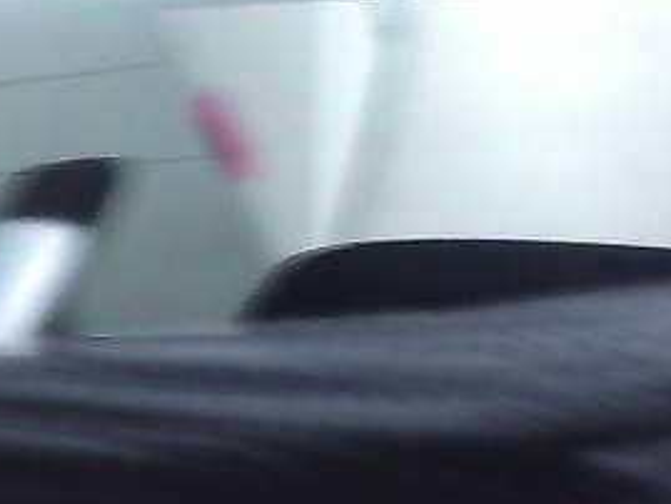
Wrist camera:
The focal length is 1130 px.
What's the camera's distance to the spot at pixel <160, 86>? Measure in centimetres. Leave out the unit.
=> 112.8
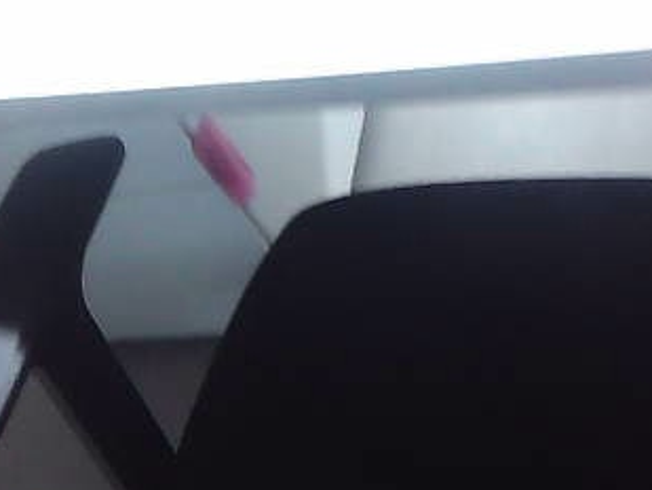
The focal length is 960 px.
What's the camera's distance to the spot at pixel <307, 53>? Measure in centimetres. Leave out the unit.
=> 44.5
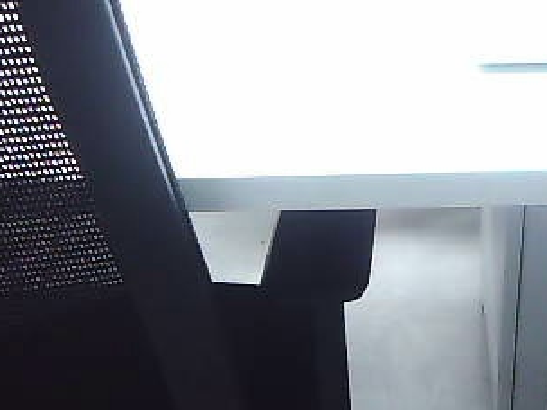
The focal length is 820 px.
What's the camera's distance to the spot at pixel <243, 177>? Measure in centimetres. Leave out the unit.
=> 50.3
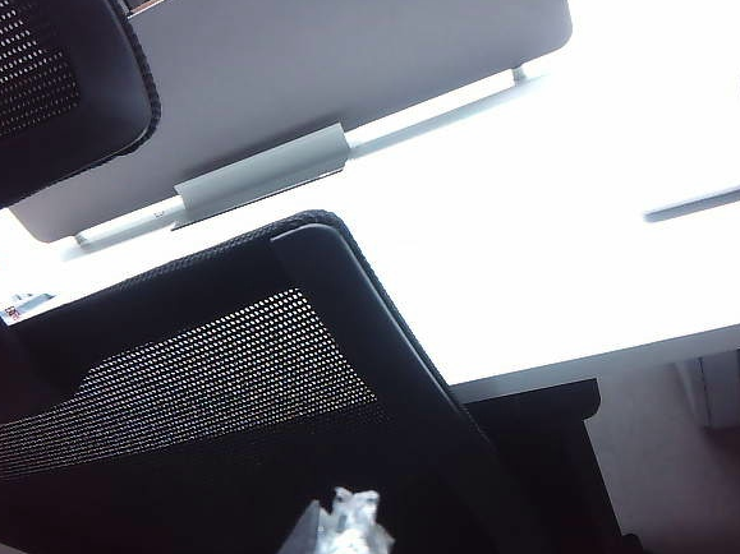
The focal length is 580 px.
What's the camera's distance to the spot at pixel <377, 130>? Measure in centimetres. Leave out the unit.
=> 110.7
